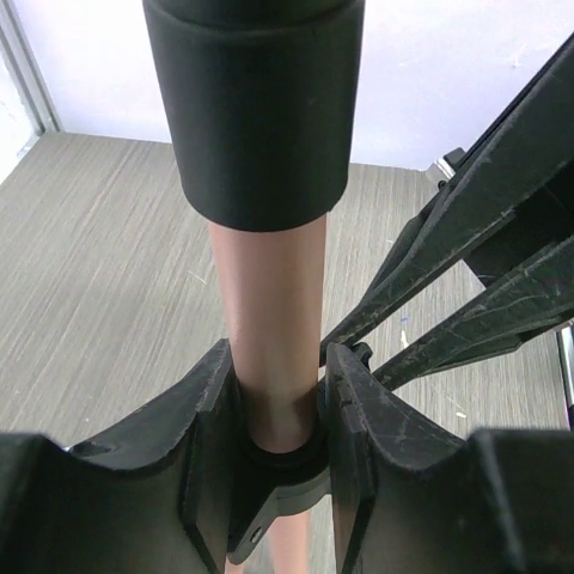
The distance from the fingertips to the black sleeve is 101 mm.
